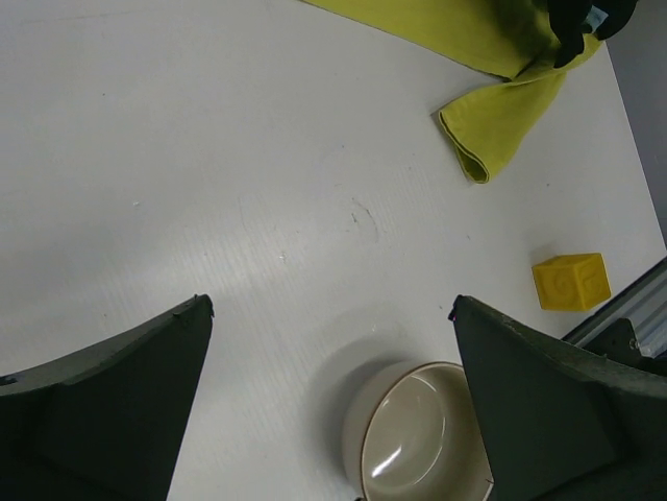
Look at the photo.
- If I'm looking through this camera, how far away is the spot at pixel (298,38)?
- Around 368 millimeters
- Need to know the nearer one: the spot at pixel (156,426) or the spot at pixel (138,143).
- The spot at pixel (156,426)
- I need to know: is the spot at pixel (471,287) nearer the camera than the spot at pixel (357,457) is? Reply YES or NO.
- NO
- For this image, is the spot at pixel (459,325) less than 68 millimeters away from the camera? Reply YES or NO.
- NO
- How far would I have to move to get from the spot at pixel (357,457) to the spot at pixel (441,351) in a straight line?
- Around 152 millimeters
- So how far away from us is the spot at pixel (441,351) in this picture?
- Around 417 millimeters
